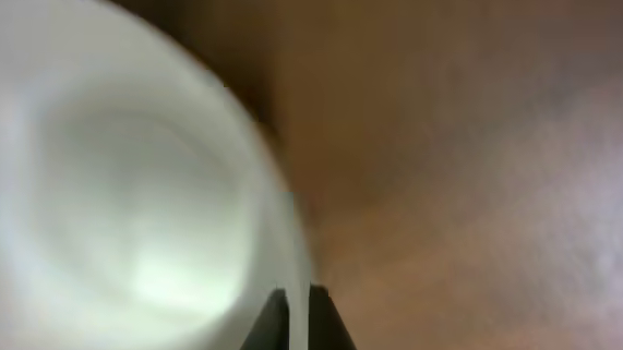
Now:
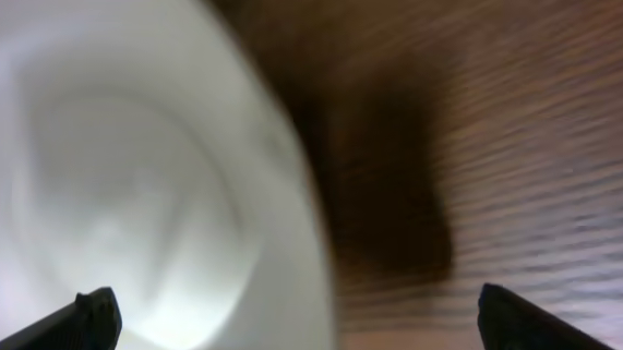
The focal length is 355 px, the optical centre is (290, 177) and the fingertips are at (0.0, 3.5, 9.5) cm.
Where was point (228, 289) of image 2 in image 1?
[231, 245]
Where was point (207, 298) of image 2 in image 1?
[216, 259]
